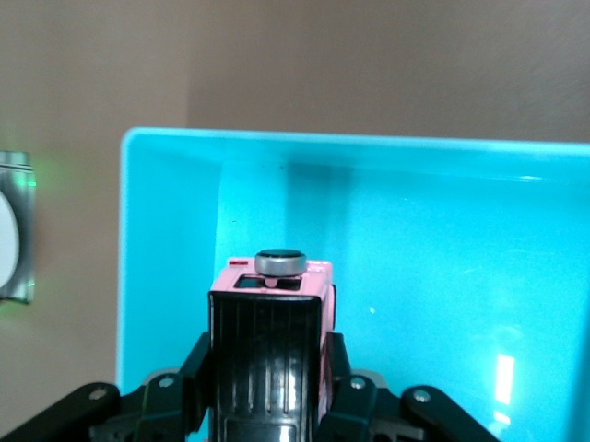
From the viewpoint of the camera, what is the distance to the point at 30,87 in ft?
1.367

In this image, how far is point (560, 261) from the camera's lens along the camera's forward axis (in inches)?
9.00

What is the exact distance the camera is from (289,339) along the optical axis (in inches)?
5.37

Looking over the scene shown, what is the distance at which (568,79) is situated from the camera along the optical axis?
220 mm

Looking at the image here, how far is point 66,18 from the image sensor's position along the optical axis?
15.10 inches

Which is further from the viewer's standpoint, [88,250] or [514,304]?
[88,250]

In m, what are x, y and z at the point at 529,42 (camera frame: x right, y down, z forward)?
(0.148, -0.115, 0.226)

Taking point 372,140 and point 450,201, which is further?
point 450,201

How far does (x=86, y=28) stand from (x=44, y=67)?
7.8cm

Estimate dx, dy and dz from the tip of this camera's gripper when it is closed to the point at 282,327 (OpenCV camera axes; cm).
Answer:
(0.5, -2.0, -2.8)

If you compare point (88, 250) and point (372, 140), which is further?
point (88, 250)

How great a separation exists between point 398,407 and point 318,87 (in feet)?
0.783

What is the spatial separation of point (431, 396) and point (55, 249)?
1.510 feet

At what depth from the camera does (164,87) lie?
340mm

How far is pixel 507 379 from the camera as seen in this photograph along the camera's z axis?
247 millimetres

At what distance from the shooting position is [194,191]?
0.968ft

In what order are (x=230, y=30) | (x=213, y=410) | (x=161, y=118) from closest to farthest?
1. (x=213, y=410)
2. (x=230, y=30)
3. (x=161, y=118)

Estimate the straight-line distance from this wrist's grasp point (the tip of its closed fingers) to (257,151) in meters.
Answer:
0.137

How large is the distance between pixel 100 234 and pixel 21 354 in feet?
0.767

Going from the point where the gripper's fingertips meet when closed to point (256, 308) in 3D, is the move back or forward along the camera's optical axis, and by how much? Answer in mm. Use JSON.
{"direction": "back", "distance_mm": 27}

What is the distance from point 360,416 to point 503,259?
7.57 inches

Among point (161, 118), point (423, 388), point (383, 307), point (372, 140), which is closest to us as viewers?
point (423, 388)

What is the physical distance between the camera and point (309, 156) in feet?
0.798

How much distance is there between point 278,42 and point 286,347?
0.250 meters

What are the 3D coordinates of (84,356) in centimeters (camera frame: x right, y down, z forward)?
(-25.4, 16.1, 42.2)

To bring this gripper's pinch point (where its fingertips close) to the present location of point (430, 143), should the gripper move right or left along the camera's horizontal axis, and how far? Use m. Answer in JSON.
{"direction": "right", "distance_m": 0.072}

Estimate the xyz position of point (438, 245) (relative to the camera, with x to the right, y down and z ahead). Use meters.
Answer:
(0.102, 0.017, 0.256)
